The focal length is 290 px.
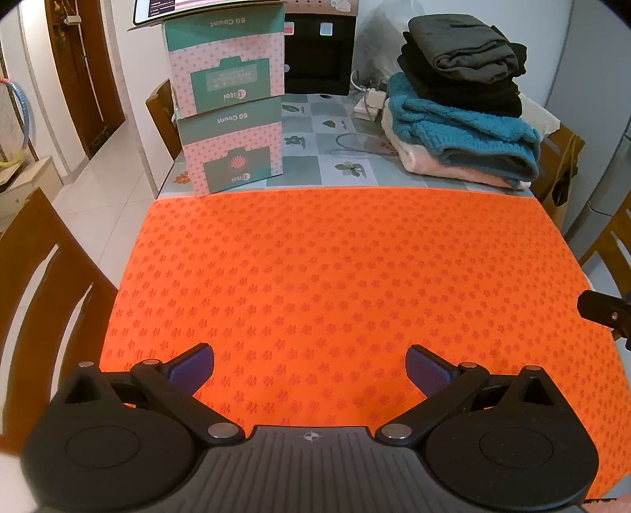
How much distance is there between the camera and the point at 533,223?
0.463 metres

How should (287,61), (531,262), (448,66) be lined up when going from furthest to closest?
(287,61), (531,262), (448,66)

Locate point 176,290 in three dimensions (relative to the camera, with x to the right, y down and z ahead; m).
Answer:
(-0.171, 0.024, 0.347)

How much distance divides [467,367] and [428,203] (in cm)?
43.2

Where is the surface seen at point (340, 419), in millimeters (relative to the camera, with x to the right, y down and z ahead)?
(28, 145, 264)

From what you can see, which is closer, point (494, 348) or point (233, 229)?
point (494, 348)

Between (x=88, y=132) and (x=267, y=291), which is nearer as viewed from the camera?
(x=267, y=291)

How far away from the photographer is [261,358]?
301mm

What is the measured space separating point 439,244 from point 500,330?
15.6 centimetres

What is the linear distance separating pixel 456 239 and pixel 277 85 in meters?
0.360

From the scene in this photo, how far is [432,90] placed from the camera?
0.428 meters

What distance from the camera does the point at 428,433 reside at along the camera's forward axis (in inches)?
2.38

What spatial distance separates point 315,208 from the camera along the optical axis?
0.449 m

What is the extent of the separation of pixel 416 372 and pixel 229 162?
42.2cm

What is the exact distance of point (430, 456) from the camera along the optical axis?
0.049 m

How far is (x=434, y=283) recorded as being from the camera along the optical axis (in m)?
0.368

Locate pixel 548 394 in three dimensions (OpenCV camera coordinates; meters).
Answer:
(0.076, 0.039, 0.065)

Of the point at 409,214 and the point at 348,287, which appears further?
the point at 409,214

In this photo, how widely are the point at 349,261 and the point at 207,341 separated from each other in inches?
8.04

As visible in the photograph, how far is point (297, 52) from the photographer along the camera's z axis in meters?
0.690

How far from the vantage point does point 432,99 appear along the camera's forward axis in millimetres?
438

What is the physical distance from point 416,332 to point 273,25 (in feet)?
1.443

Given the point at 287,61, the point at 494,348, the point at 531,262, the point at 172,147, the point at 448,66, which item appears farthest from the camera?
the point at 287,61
